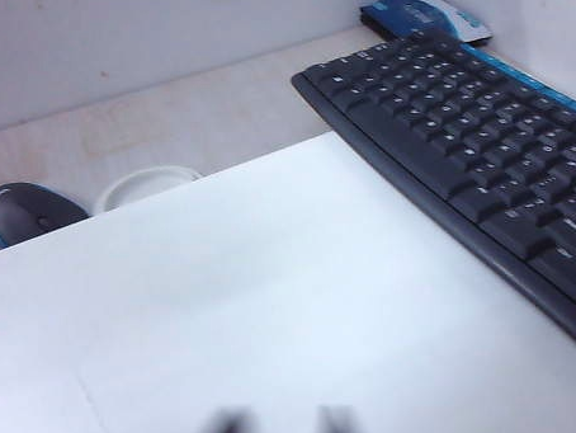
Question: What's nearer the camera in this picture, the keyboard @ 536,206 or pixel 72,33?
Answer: keyboard @ 536,206

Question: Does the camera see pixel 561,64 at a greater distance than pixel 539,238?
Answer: yes

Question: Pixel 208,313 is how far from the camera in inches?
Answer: 12.2

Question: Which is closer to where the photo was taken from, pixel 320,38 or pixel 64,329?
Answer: pixel 64,329

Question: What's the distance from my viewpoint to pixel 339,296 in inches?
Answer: 12.0

